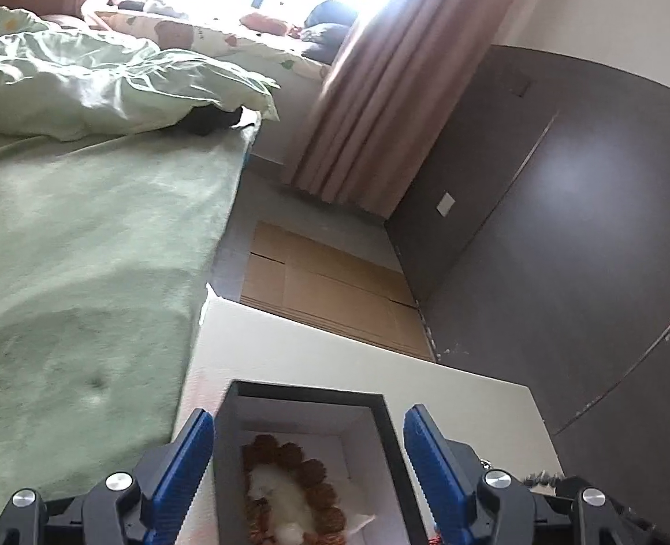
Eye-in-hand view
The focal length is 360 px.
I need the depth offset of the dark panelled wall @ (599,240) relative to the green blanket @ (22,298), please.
0.51 m

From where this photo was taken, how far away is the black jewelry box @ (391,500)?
0.18 m

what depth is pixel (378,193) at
1.73 m

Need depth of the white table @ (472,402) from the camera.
0.36 m

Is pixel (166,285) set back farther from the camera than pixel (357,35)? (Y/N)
N

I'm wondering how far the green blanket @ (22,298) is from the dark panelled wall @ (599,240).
1.04 m

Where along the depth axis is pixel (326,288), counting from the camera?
1.22 m

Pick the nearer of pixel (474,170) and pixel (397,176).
pixel (474,170)

